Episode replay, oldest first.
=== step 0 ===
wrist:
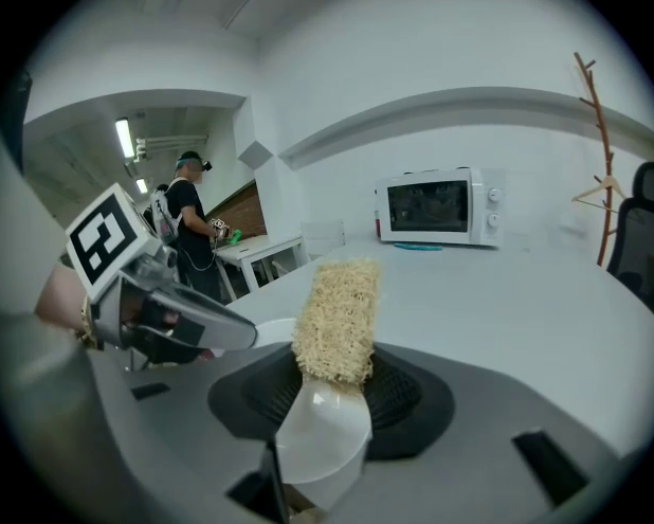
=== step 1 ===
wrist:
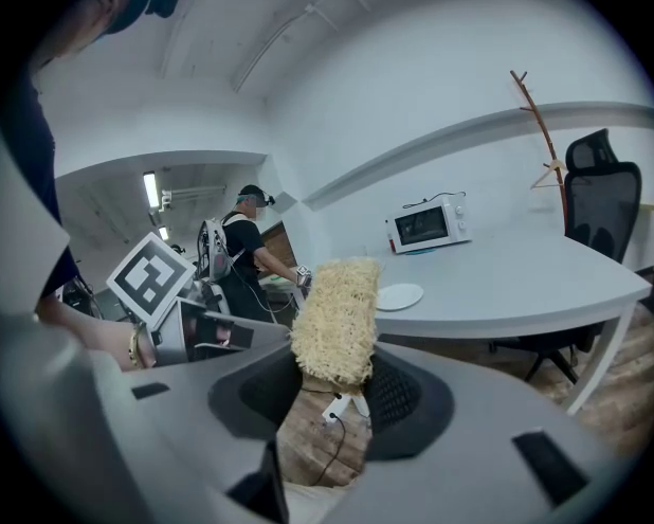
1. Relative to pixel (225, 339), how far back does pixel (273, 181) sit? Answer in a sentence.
Compared with pixel (225, 339), pixel (273, 181) is farther from the lens by 153.8 cm.
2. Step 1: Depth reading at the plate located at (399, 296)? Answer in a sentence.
The distance between the lens and the plate located at (399, 296) is 42.5 cm.
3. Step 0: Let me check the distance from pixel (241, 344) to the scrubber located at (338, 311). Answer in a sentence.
The direct distance between pixel (241, 344) and the scrubber located at (338, 311) works out to 10.4 cm.
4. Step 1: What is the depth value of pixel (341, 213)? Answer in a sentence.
The distance from the camera to pixel (341, 213) is 164.0 cm.
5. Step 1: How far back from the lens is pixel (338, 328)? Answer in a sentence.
The camera depth at pixel (338, 328) is 9.4 cm.
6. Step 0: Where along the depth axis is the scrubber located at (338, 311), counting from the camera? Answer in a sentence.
Relative to the camera, the scrubber located at (338, 311) sits at a depth of 9.0 cm.
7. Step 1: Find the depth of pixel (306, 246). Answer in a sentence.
Pixel (306, 246) appears at a camera distance of 185.8 cm.
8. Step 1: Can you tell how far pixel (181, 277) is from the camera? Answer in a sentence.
Seen from the camera, pixel (181, 277) lies at a depth of 10.9 cm.
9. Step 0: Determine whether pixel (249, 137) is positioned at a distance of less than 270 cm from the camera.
yes
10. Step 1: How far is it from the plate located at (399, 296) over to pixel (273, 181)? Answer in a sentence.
Pixel (273, 181) lies at a distance from the plate located at (399, 296) of about 180.0 cm.
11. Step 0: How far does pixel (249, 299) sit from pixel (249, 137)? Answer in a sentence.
Pixel (249, 137) and pixel (249, 299) are 151.5 cm apart.
